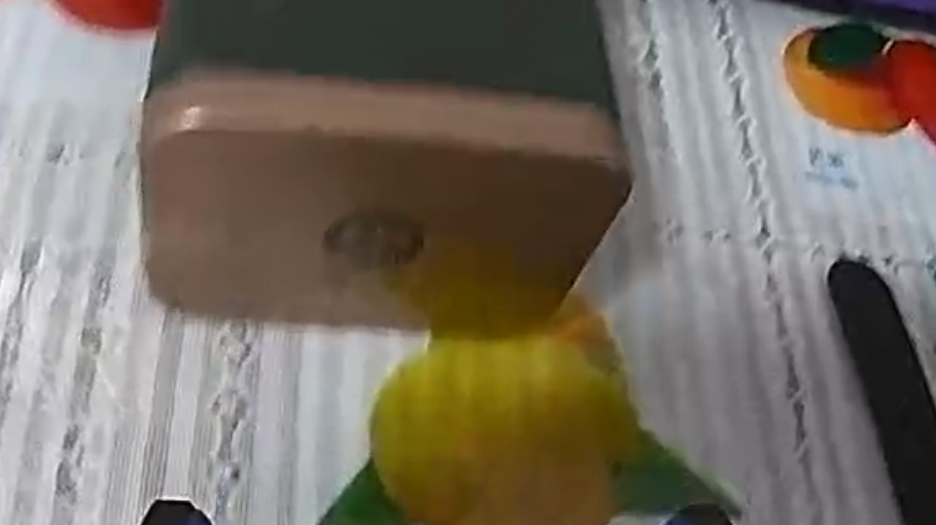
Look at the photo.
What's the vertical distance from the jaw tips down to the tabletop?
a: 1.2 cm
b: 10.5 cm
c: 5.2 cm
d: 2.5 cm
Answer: c
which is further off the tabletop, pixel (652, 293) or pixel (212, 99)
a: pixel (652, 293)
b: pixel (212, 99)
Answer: b
